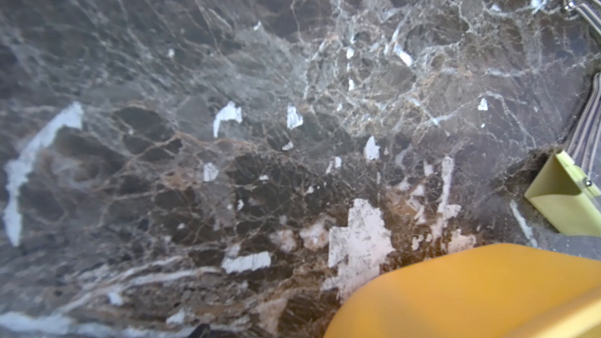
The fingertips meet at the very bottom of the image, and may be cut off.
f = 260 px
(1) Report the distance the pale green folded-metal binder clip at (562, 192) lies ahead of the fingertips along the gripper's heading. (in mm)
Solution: 56 millimetres
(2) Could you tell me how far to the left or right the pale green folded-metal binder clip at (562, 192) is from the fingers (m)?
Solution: 0.130 metres to the right
